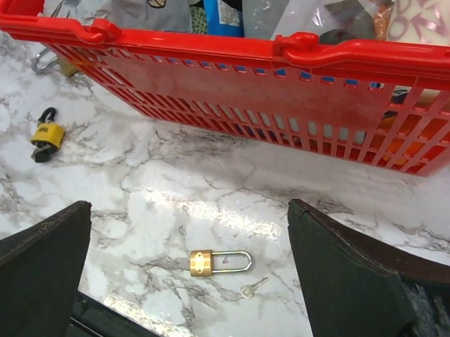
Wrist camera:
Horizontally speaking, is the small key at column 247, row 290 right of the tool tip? Yes.
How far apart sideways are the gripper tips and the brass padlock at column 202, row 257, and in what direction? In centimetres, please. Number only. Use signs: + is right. +0.8
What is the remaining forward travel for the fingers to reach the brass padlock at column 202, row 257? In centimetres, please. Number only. 9.2
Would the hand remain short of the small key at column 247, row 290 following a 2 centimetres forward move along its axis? Yes.
